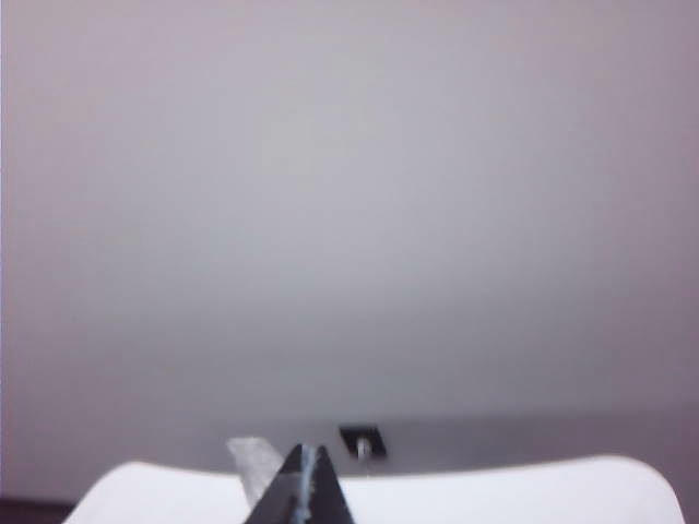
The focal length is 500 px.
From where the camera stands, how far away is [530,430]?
89.4 centimetres

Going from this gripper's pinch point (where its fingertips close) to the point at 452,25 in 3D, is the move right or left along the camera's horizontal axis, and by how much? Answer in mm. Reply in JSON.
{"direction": "right", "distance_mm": 126}

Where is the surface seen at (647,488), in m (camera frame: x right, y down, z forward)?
(0.268, 0.210, 0.457)

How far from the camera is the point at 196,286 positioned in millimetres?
910

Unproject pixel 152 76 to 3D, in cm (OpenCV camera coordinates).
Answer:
(-29.3, -26.5, 72.0)

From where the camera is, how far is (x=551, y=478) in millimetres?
500

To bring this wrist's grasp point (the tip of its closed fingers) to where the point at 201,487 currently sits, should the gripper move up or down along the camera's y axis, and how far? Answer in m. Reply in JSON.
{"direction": "down", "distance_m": 0.256}

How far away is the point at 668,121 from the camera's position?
0.603 meters

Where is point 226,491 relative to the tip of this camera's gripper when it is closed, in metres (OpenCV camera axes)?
(-0.152, 0.252, 0.527)

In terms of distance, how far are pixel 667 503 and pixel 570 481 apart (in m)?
0.083

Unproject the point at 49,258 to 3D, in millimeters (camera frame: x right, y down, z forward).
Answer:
(-585, -4, 955)

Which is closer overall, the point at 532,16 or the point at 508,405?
the point at 532,16

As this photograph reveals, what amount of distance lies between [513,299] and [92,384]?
97.1cm

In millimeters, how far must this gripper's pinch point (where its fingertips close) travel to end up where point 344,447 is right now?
1025

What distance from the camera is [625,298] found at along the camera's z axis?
0.726 meters

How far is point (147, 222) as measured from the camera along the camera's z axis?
0.856 meters

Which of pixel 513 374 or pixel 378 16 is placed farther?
pixel 513 374

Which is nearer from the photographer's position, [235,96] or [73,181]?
[235,96]

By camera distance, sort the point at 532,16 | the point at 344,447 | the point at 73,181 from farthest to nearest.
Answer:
1. the point at 344,447
2. the point at 73,181
3. the point at 532,16

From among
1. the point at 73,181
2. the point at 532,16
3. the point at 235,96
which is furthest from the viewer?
the point at 73,181

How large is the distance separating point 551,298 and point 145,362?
0.824 meters

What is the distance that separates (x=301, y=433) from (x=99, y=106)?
736mm

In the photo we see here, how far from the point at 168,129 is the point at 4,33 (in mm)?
278

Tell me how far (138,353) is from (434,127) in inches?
30.67

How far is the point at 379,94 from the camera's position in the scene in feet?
2.180

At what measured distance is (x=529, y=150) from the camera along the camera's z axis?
0.661 metres

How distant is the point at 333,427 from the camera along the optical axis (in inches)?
40.60
